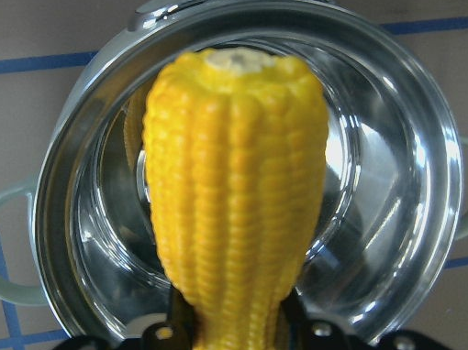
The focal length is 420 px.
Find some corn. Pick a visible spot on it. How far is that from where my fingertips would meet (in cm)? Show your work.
Where the fingertips would meet: pixel (228, 295), depth ~ 16.0 cm
Corn: pixel (235, 121), depth ~ 10.2 cm
Forward = object depth - fingertip depth = 10.2 - 16.0 = -5.8 cm
Right of the fingertips ~ -0.3 cm
Down from the fingertips ~ -6.3 cm
Straight-line distance = sqrt(forward**2 + right**2 + down**2) = sqrt((-5.8)**2 + (-0.3)**2 + (-6.3)**2) = 8.6 cm
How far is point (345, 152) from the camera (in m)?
0.30
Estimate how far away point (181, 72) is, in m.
0.11
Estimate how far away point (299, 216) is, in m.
0.12
